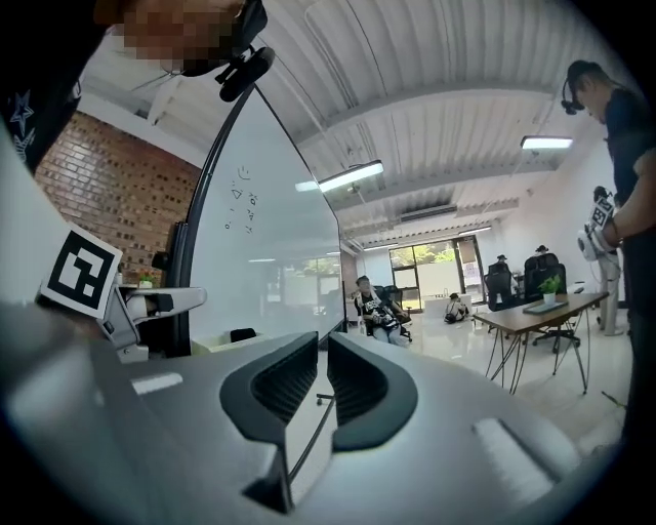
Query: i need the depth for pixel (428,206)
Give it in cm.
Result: Approx. 290.2 centimeters.
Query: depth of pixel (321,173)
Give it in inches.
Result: Approx. 80.8 inches.
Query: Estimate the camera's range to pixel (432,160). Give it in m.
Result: Approx. 1.732 meters.
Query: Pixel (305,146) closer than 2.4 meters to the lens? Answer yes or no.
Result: Yes.
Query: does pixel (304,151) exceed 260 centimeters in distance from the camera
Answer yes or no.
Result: No.
